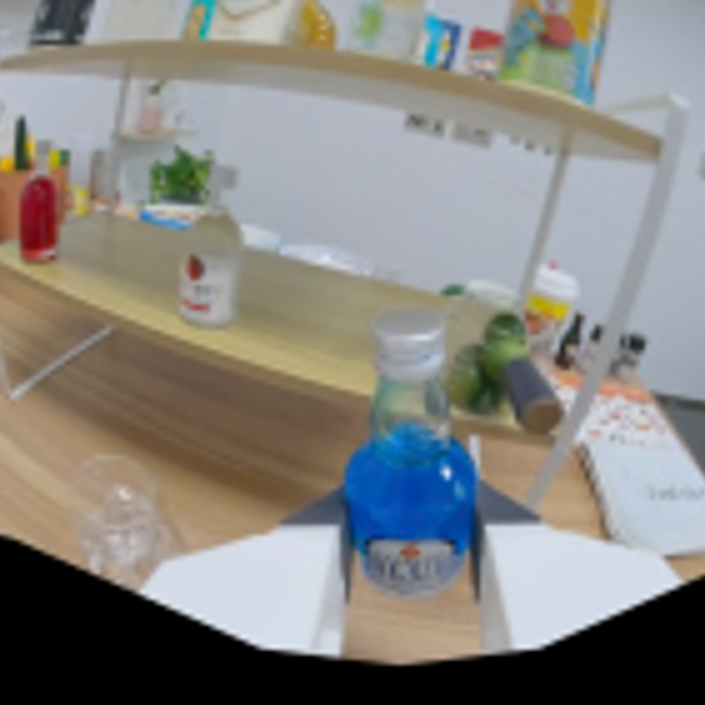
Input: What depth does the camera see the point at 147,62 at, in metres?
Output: Roughly 0.21 meters.
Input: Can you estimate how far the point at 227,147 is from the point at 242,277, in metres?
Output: Roughly 1.96 meters.
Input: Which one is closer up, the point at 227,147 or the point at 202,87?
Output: The point at 202,87.
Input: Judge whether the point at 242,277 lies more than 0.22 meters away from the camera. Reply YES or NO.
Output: YES.
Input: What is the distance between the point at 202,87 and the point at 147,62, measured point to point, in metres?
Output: Roughly 1.83 meters.
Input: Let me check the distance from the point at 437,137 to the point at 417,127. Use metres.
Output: Roughly 0.10 meters.
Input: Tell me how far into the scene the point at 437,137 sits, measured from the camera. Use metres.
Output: Roughly 1.77 meters.
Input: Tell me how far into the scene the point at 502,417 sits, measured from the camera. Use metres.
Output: Roughly 0.24 meters.
